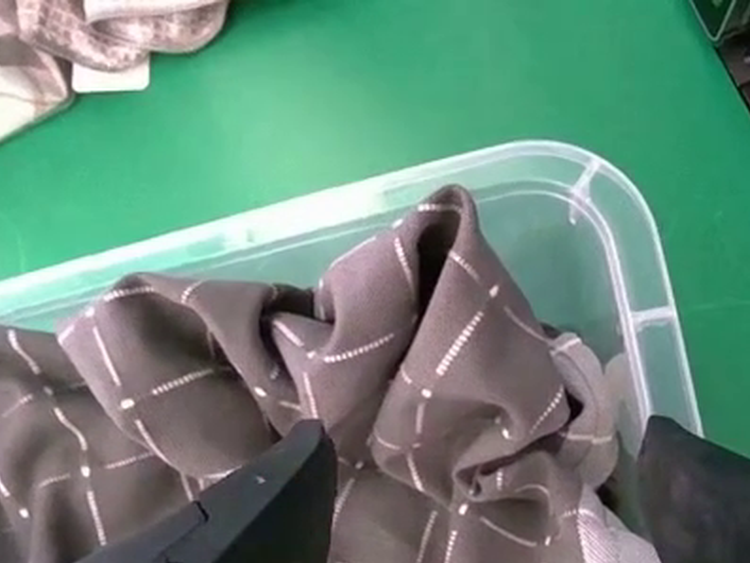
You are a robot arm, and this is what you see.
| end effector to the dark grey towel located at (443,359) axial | 2 in |
